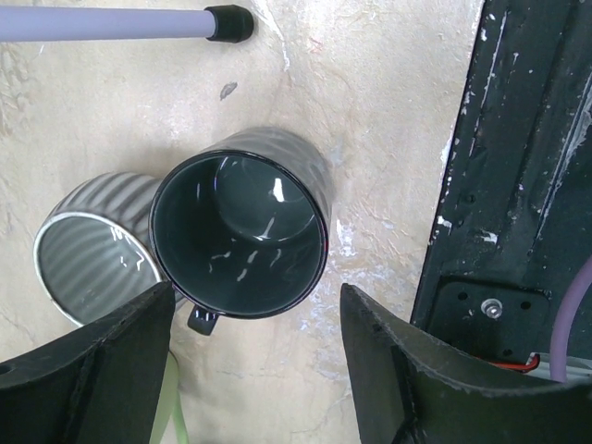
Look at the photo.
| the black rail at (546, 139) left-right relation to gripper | Right. |
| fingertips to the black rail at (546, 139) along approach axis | 0.106 m. |
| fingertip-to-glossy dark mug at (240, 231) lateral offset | Left: 0.018 m. |
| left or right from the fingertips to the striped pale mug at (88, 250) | Left. |
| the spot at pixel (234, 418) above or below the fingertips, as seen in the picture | Below. |
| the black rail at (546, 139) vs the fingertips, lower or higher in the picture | Higher. |
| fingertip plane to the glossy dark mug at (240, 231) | 0.101 m. |
